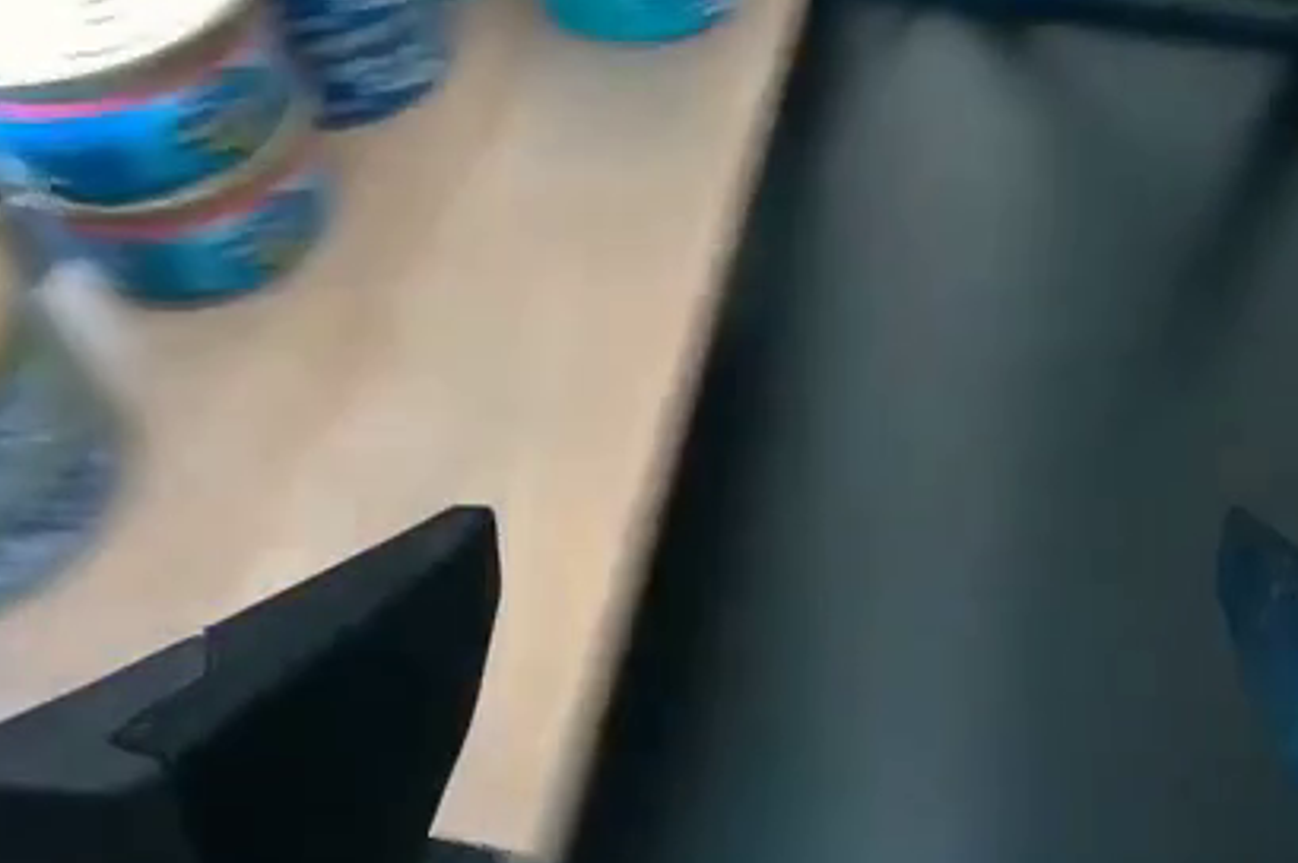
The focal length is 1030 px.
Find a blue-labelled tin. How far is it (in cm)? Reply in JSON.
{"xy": [185, 249], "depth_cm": 29.0}
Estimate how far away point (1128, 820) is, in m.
0.366
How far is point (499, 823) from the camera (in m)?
0.214
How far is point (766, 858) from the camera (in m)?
0.352
